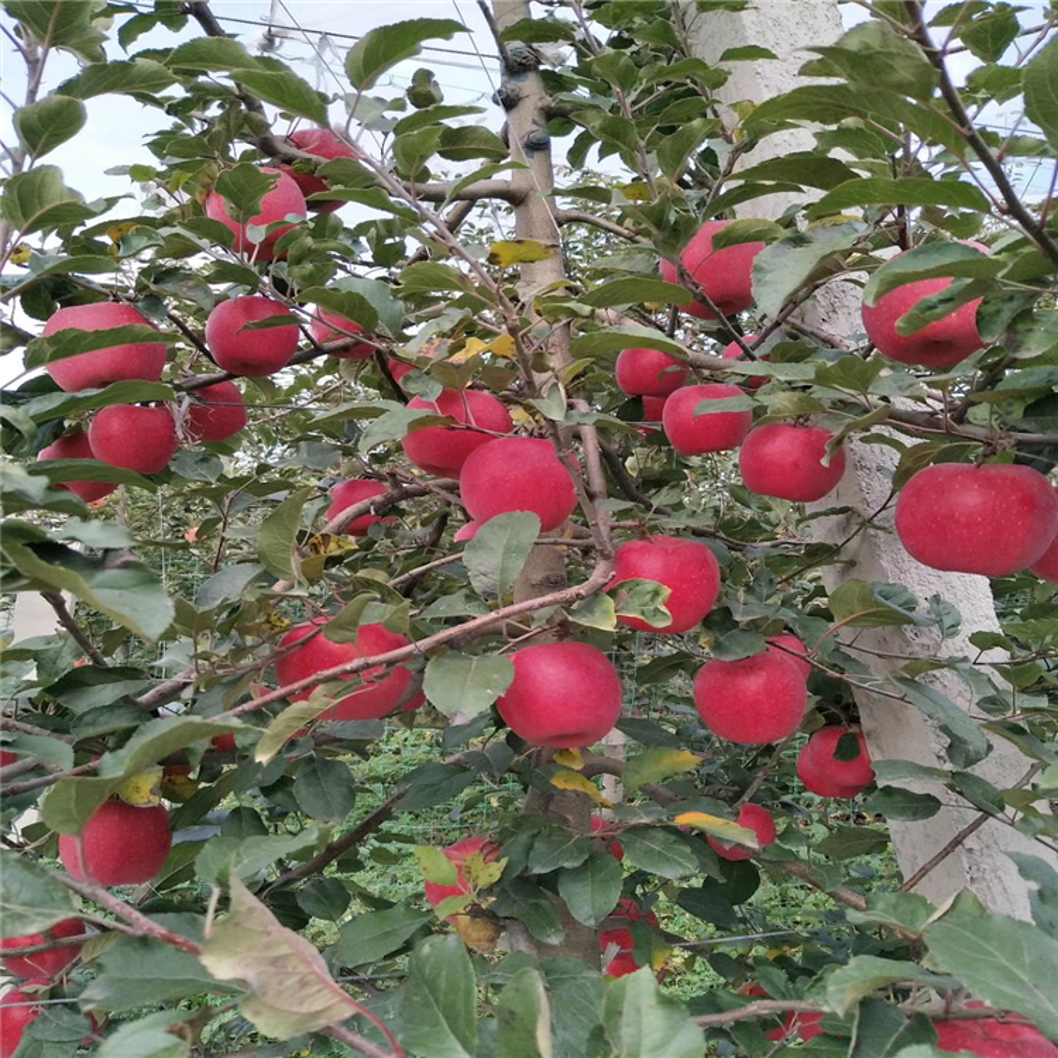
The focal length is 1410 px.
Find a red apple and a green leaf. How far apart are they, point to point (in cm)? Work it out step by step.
Red apple: at (333, 655), depth ≈ 96.7 cm
Green leaf: at (123, 766), depth ≈ 71.1 cm
Offset across the image ≈ 7.8 cm
Depth offset = 96.7 - 71.1 = 25.6 cm
Straight-line distance = √(offset across the image² + depth offset²) = √(7.8² + 25.6²) = 26.8 cm
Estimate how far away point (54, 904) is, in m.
0.721
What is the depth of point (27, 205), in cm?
92.2
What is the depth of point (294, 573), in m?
0.932
